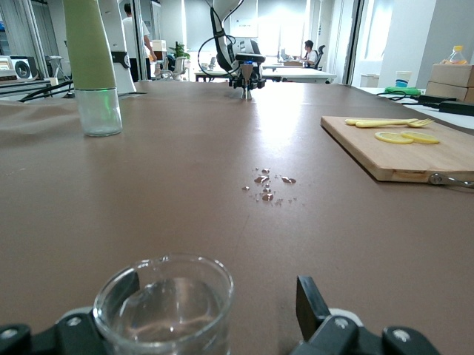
Query: Which side would I find the wooden cutting board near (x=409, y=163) on relative to my fingers, left or right?
Result: right
Query: How far ahead along the tool axis is the wooden cutting board from the TCP in cm? A rough figure will do. Spell it out.
Result: twenty centimetres
